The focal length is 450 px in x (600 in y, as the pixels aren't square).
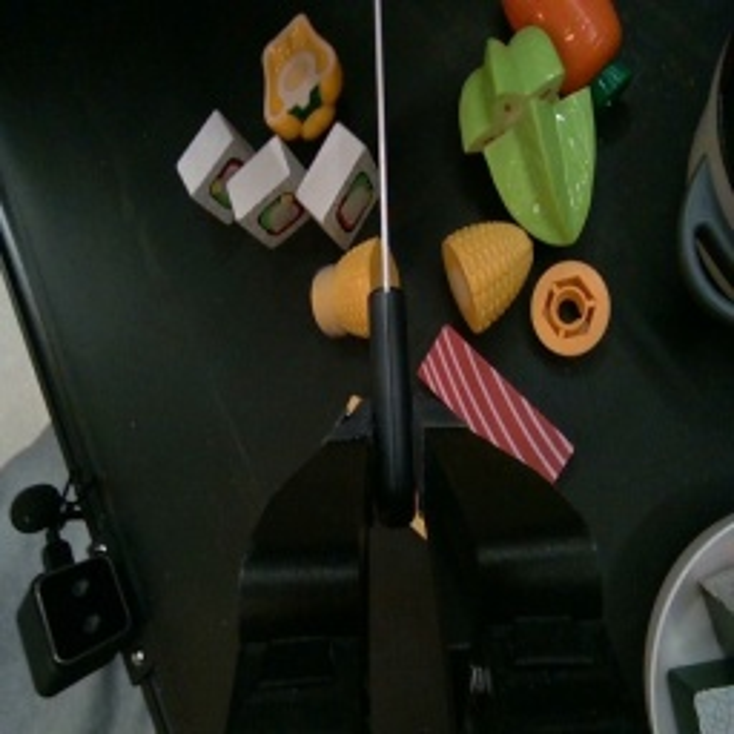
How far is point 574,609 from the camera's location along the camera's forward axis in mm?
72

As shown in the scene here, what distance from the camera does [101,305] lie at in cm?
32.8

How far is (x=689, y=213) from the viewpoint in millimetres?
167

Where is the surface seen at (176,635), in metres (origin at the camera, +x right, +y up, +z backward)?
(-0.118, -0.124, -0.272)

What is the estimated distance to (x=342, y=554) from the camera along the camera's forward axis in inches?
2.93

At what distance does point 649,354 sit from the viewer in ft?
0.687

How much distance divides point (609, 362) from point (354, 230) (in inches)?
5.63

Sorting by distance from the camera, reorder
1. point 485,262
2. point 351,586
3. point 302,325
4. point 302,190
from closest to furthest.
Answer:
point 351,586
point 485,262
point 302,190
point 302,325

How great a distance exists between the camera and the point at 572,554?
7.3 centimetres

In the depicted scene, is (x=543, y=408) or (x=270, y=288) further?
(x=270, y=288)

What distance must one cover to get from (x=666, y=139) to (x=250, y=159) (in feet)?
0.739

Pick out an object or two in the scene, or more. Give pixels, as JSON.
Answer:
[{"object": "dark handle", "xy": [382, 345]}]

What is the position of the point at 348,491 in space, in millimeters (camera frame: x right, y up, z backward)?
(-4, -19, -89)

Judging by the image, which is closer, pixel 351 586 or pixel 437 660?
pixel 351 586

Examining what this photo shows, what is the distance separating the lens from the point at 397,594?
0.233m

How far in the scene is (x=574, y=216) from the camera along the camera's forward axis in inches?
8.10

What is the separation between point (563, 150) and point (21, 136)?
1.436ft

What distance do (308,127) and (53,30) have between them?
0.975ft
